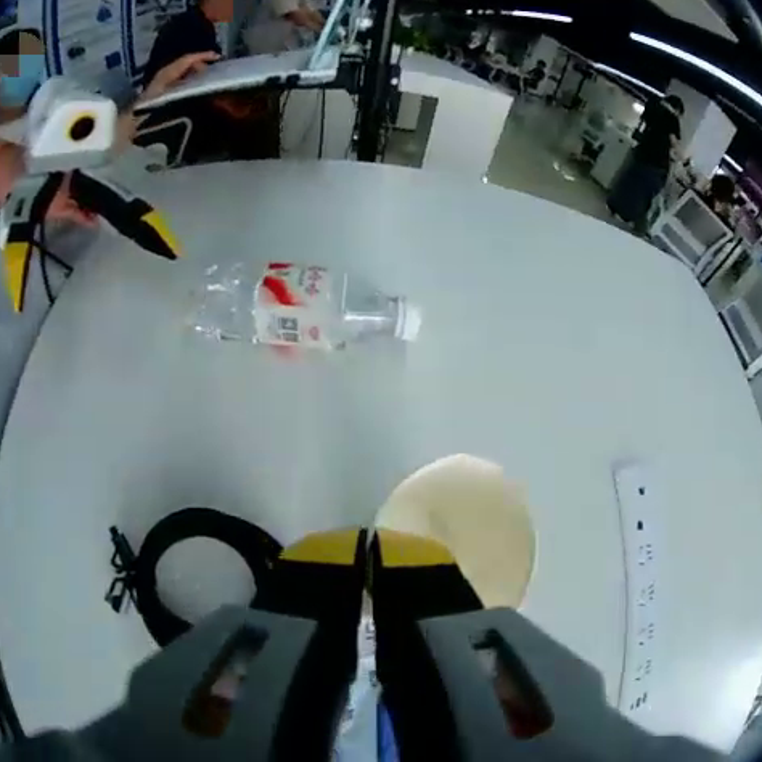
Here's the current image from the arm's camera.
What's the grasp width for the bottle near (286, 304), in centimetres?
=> 5.7 cm
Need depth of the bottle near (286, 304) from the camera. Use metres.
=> 0.213 m
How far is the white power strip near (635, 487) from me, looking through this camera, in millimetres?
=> 229 mm
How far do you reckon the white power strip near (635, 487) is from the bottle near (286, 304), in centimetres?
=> 34.2 cm
